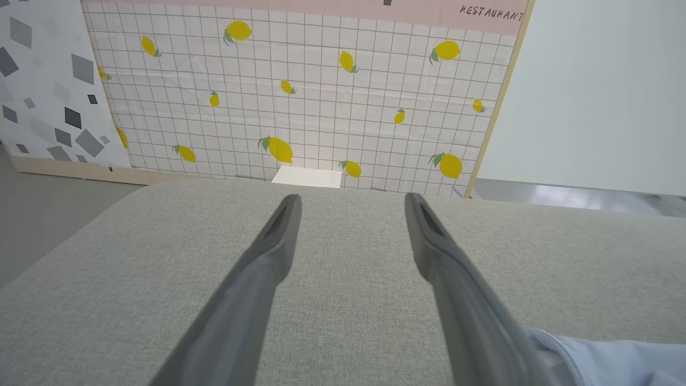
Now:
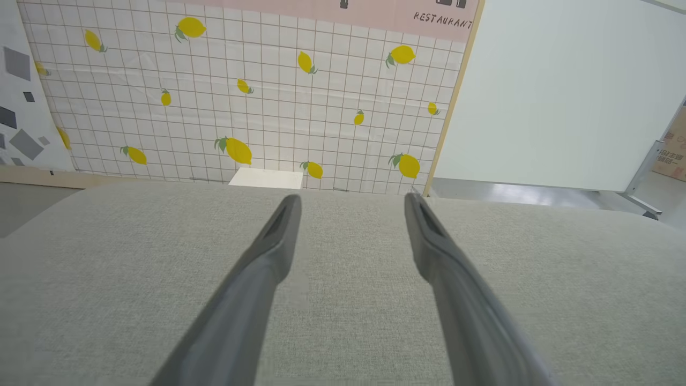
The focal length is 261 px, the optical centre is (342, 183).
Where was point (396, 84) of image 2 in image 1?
[439, 81]
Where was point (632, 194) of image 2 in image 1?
out of view
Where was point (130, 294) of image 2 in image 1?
[199, 288]
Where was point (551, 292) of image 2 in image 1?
[628, 308]
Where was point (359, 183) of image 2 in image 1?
[398, 183]
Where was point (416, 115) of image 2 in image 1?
[460, 113]
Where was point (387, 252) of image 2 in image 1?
hidden
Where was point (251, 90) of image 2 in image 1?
[293, 90]
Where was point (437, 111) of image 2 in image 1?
[483, 109]
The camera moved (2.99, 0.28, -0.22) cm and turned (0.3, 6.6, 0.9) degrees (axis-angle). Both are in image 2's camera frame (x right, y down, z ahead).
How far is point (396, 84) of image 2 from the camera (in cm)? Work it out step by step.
Same point in image 1: (439, 81)
Lens distortion: small
Without the rotation = (439, 81) rotated by (-0.3, -6.6, -0.9) degrees = (404, 85)
Parallax in x = 404 − 396 = 8 px, too small to triangulate
Depth ≈ 81.0 cm
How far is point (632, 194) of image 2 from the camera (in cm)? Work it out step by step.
Same point in image 1: out of view, so can't triangulate
Depth ≈ 129.8 cm
